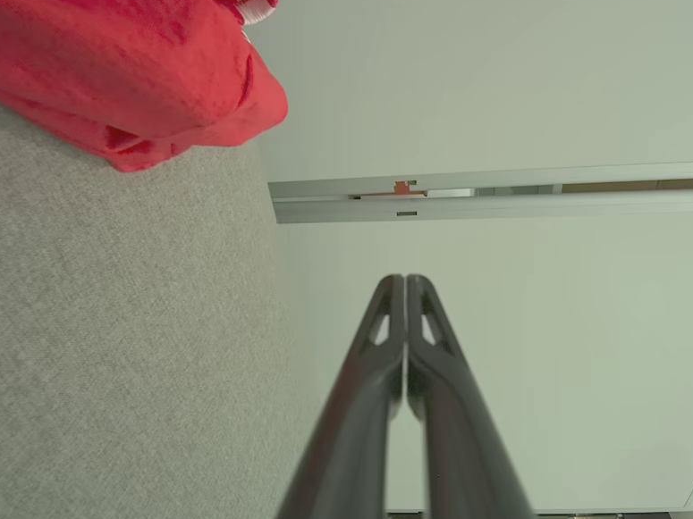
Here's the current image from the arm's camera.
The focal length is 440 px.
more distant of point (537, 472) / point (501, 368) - point (537, 472)
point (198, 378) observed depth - 11.0 inches
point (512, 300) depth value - 32.3 inches
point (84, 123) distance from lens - 6.9 inches
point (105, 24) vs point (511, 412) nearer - point (105, 24)
